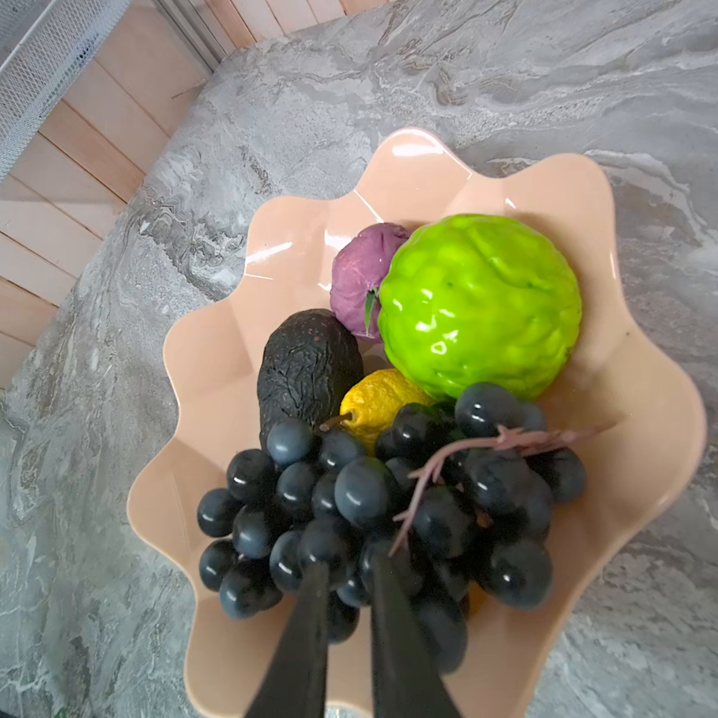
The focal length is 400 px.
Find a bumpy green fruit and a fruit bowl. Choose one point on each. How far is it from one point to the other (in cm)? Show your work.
Bumpy green fruit: pixel (478, 288), depth ≈ 13.2 cm
Fruit bowl: pixel (621, 385), depth ≈ 13.0 cm
Difference in the image plane ≈ 5.5 cm
Depth difference = 13.2 − 13.0 = 0.2 cm
Straight-line distance = √(difference in the image plane² + depth difference²) = √(5.5² + 0.2²) = 5.5 cm
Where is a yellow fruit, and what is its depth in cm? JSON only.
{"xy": [382, 392], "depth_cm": 17.1}
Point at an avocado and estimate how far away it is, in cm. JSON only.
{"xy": [310, 360], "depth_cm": 19.9}
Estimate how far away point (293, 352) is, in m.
0.20
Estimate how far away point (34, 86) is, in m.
0.44
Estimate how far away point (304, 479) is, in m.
0.14
